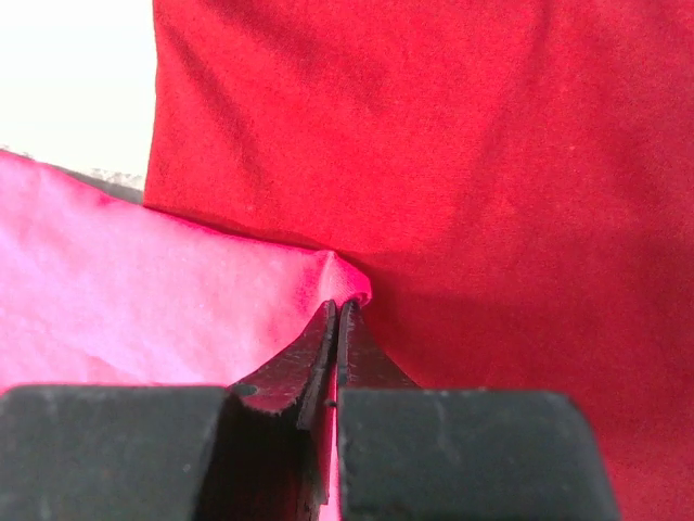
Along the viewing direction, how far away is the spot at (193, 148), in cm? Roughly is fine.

16 centimetres

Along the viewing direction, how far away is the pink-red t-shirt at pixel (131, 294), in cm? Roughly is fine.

19 centimetres

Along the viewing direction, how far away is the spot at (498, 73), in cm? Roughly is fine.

13 centimetres

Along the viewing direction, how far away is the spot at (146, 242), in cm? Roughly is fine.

18 centimetres

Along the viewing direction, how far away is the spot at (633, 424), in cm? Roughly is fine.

14 centimetres

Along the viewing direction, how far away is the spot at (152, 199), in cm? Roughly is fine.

18 centimetres

